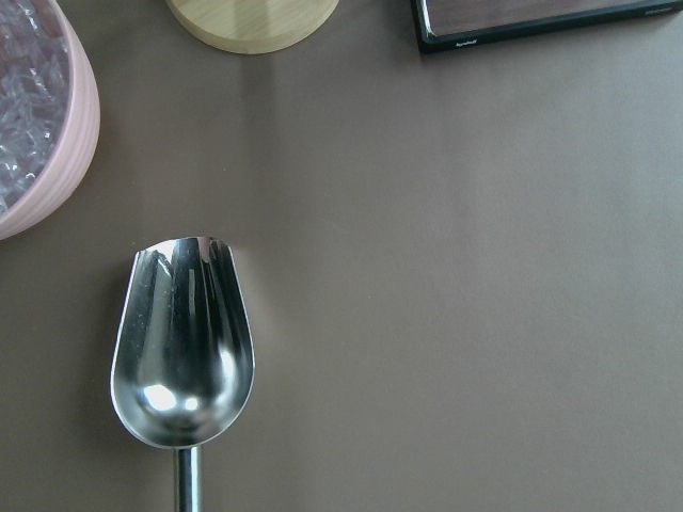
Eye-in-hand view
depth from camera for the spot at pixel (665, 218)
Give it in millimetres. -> approx. 366 mm
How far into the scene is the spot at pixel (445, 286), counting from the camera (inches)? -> approx. 14 in
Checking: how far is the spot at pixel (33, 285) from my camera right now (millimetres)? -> approx. 376 mm
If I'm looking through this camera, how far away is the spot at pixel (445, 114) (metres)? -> approx. 0.38 m
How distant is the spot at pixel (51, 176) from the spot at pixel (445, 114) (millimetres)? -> approx. 272 mm
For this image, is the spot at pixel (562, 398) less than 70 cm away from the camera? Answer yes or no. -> yes
